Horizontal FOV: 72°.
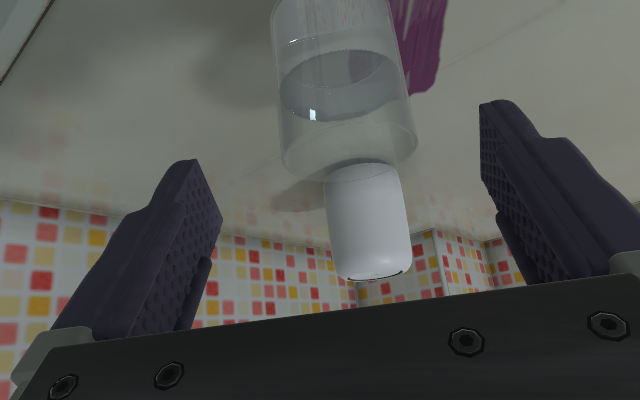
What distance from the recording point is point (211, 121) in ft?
1.12

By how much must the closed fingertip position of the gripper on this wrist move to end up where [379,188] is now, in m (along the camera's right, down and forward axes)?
(0.050, 0.001, 0.262)

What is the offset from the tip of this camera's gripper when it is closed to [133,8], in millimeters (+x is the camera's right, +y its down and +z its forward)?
(-105, -89, 77)

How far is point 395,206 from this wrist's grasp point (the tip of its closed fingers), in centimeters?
27.2

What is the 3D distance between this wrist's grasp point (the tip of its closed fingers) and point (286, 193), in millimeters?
354

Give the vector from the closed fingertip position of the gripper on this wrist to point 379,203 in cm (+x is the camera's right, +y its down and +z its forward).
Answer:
(4.9, 1.5, 25.6)

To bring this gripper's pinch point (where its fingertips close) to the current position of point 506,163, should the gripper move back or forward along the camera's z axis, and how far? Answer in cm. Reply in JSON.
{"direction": "back", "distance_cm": 4.3}

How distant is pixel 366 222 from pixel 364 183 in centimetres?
3.8

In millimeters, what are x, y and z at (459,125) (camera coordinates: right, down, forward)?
(126, -67, 393)

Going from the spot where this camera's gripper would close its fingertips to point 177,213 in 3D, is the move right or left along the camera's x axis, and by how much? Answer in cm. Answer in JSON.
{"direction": "left", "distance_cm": 4.8}

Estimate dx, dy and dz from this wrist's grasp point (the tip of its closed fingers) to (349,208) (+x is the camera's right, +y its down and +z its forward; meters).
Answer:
(0.021, 0.020, 0.258)

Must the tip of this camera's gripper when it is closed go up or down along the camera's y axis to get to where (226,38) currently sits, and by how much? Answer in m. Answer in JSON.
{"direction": "up", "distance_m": 0.084}

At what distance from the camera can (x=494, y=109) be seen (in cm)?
13.2

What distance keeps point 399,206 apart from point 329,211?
6.8cm

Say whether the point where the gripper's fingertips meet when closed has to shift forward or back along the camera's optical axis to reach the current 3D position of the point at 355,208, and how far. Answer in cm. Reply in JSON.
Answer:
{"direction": "forward", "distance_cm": 25.6}

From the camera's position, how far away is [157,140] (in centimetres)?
36.0

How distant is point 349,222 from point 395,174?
7.3 cm

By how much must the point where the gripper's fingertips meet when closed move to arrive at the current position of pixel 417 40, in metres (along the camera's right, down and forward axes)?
(0.055, -0.090, 0.125)

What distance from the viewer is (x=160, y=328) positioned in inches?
4.39

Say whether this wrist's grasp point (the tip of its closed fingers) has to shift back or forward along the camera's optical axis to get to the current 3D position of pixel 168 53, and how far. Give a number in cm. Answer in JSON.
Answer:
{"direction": "forward", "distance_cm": 11.2}
